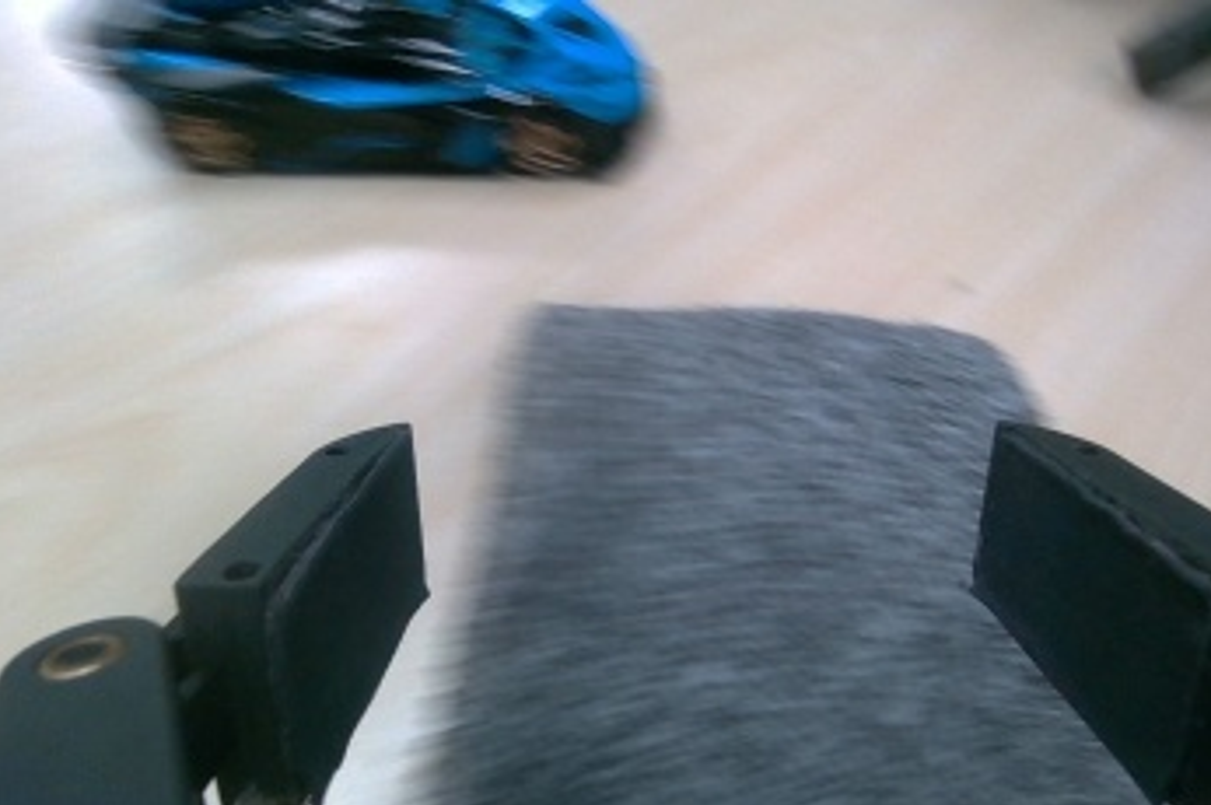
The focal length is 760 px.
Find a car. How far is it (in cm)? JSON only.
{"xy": [390, 89], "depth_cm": 21.0}
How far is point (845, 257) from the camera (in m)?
0.214
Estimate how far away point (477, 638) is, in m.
0.146
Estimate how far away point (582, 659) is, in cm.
14.5
